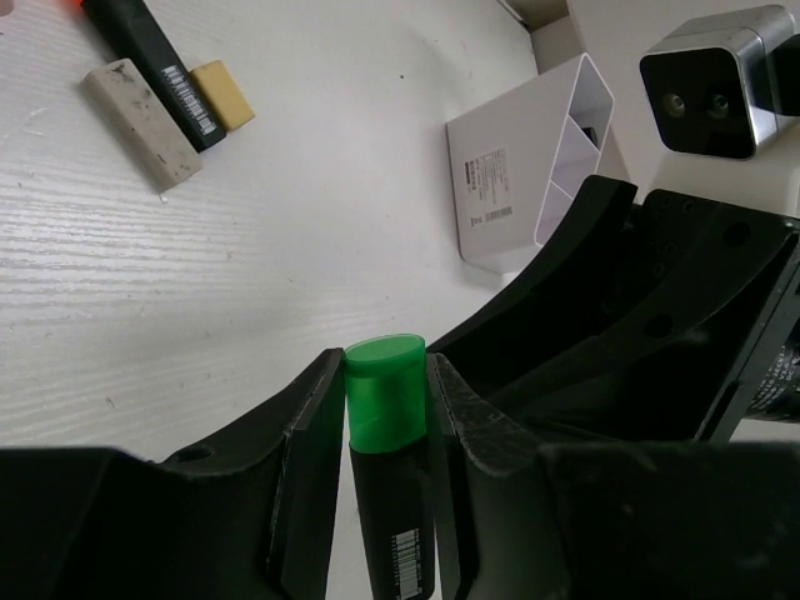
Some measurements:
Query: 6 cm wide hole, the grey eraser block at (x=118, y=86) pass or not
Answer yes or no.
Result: yes
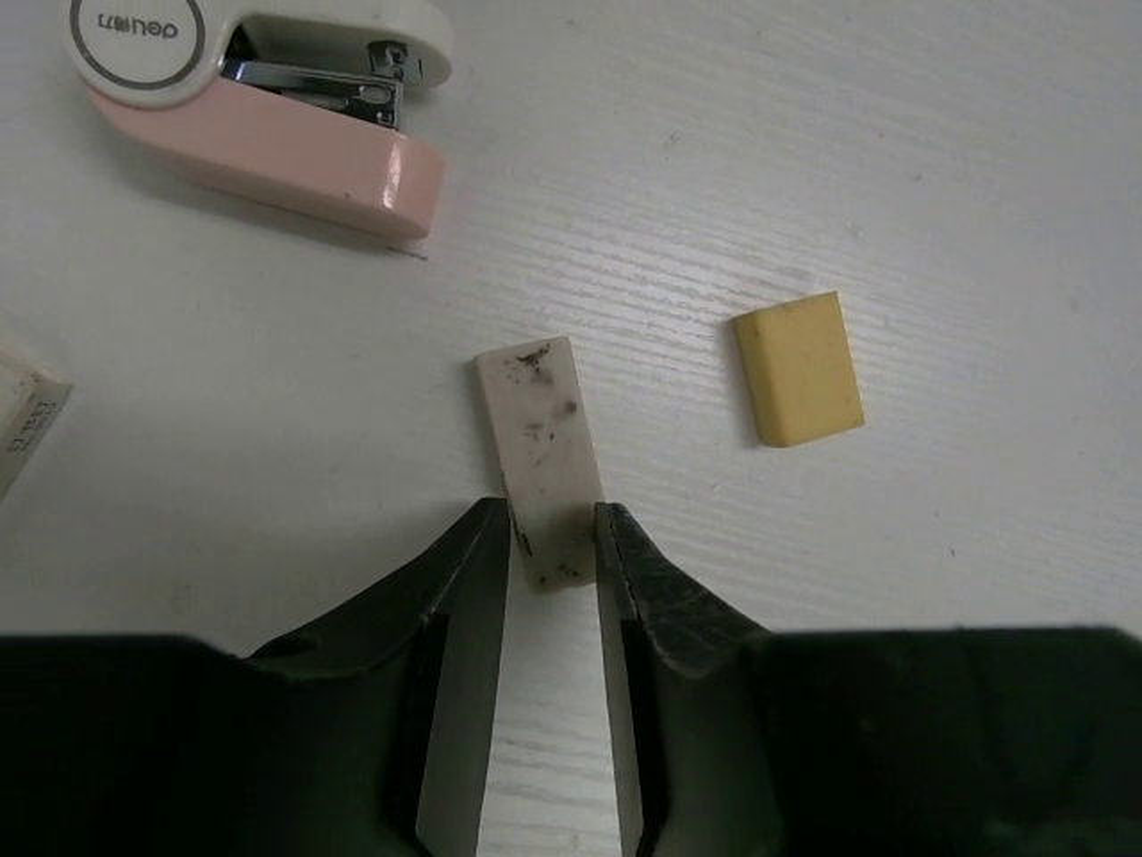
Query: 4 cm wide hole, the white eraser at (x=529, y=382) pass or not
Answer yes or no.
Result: yes
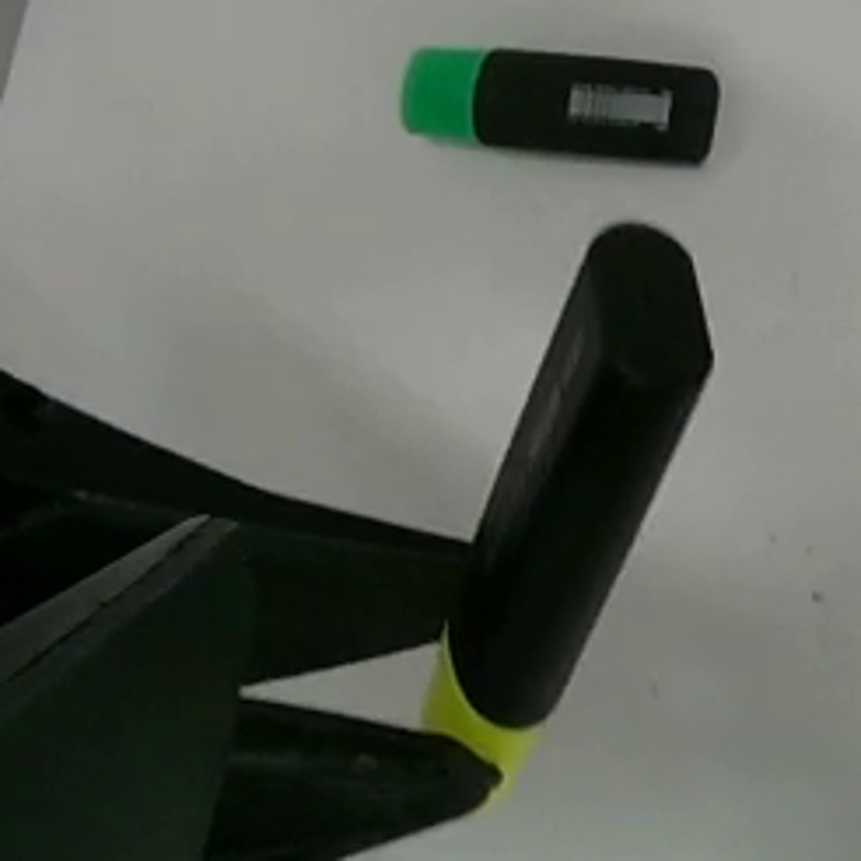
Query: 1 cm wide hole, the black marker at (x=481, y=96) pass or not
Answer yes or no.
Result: no
